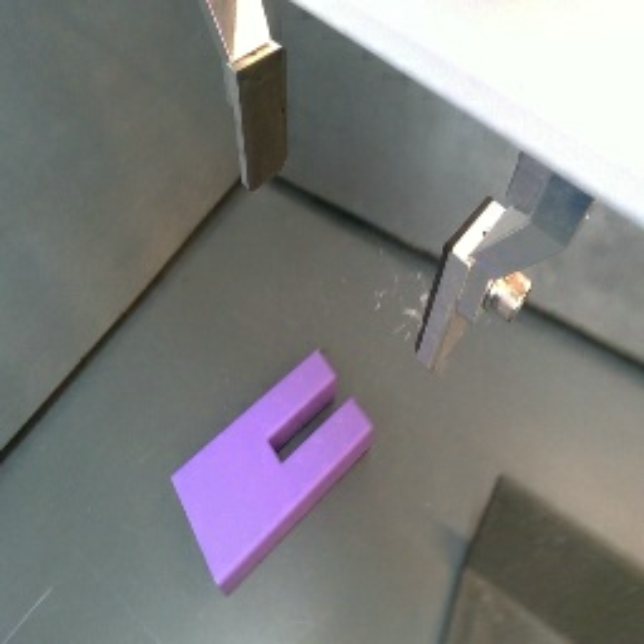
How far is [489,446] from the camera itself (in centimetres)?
23.6

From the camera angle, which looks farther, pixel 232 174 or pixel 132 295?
pixel 232 174

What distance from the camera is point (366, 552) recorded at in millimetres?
210

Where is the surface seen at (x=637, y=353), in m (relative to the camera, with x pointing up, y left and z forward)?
(-0.014, -0.209, 0.253)

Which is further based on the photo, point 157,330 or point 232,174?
point 232,174

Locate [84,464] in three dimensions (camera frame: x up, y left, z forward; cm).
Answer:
(-6.3, 13.8, 23.4)

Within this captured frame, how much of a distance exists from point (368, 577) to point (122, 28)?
0.322 metres

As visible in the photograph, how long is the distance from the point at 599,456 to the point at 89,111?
1.208ft

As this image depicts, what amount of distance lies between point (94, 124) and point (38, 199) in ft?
0.181

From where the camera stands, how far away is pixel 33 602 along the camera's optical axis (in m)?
0.200

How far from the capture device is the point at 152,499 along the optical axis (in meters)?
0.224

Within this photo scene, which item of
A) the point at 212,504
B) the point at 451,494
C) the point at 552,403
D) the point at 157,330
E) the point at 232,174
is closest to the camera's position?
the point at 212,504

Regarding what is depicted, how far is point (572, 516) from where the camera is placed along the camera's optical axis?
8.50 inches

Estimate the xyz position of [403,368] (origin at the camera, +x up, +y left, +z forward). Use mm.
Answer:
(-22, -59, 263)

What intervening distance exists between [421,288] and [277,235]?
0.118m

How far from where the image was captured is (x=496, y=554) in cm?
19.2

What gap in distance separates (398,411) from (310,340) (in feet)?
0.227

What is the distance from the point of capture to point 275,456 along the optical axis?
0.702 ft

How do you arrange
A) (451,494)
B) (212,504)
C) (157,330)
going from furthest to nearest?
(157,330), (451,494), (212,504)

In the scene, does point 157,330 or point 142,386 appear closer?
point 142,386

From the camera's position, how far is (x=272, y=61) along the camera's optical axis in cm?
13.7

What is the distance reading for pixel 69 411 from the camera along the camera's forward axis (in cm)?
25.0

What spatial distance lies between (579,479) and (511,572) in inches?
2.84
